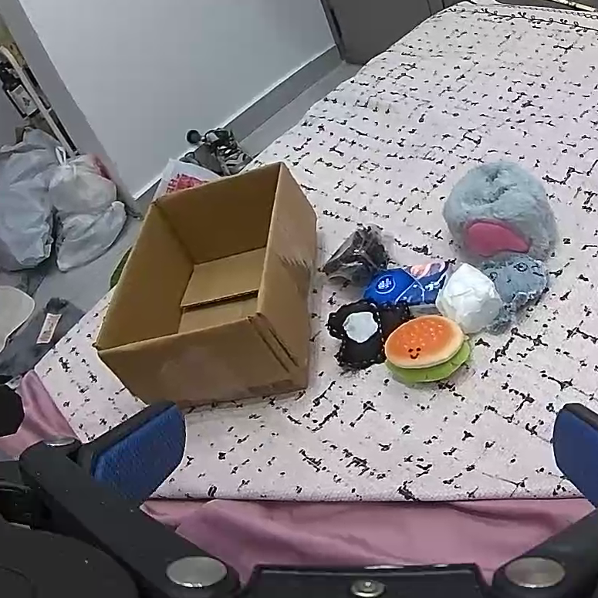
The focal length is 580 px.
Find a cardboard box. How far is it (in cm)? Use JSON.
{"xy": [244, 251], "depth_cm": 60.2}
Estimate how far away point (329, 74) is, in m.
1.938
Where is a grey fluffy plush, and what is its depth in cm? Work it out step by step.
Pixel: (502, 191)
Endpoints: (446, 201), (552, 214)
Apparent size = √((552 - 446)² + (214 - 201)²) = 107 px
True size ≈ 8.8 cm
Depth = focal length × true size / apparent size = 580 × 8.8 / 107 = 47.7 cm
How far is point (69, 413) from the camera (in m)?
0.506
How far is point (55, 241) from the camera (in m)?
1.566
